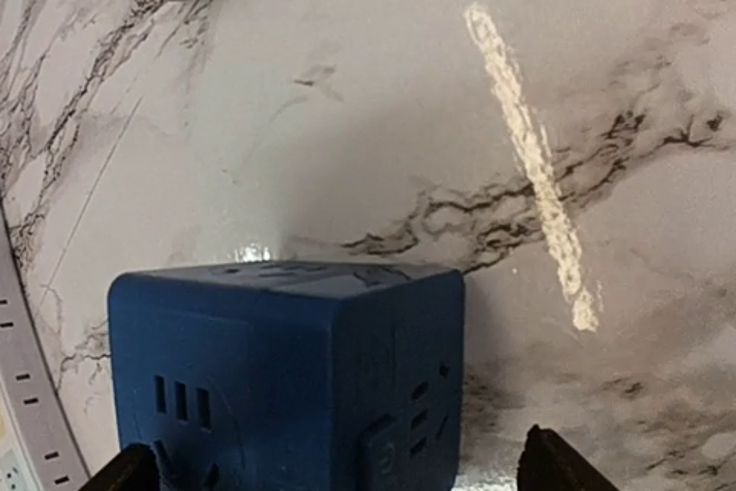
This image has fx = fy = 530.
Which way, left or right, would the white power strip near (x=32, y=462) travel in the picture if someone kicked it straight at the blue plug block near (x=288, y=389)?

right

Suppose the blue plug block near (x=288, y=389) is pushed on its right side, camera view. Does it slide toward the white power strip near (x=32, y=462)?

yes

